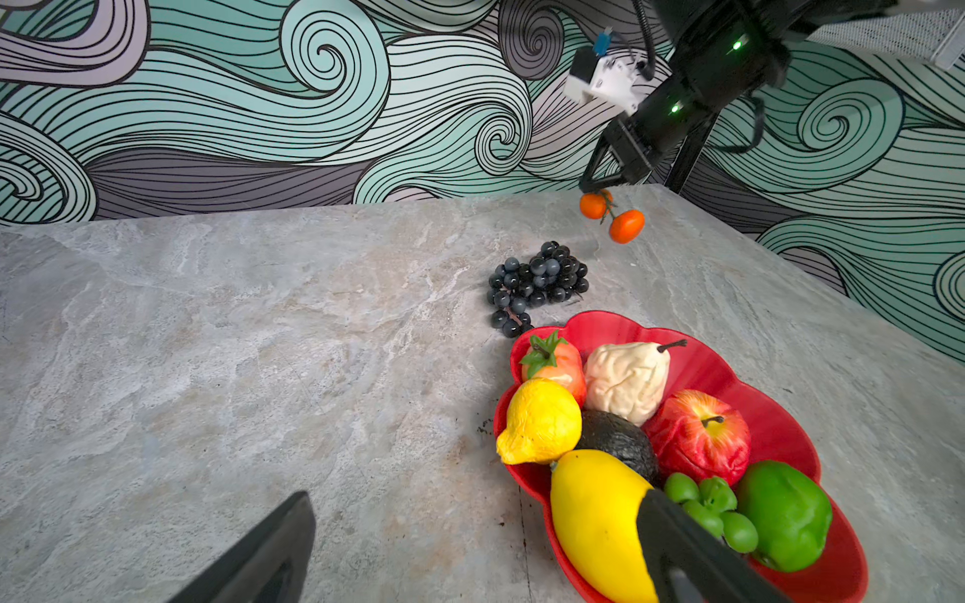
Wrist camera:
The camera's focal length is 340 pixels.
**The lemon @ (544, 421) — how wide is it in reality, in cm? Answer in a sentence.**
The real width of the lemon @ (544, 421) is roughly 5.0 cm.

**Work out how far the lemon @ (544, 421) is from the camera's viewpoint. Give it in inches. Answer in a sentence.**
Relative to the camera, the lemon @ (544, 421) sits at a depth of 8.8 in.

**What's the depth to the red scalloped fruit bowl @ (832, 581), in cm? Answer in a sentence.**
In this image, the depth of the red scalloped fruit bowl @ (832, 581) is roughly 20.8 cm.

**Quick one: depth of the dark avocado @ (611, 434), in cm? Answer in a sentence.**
In camera coordinates, the dark avocado @ (611, 434) has a depth of 25.0 cm.

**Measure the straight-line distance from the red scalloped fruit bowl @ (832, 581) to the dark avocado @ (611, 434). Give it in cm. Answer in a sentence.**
From the red scalloped fruit bowl @ (832, 581) to the dark avocado @ (611, 434) it is 14.5 cm.

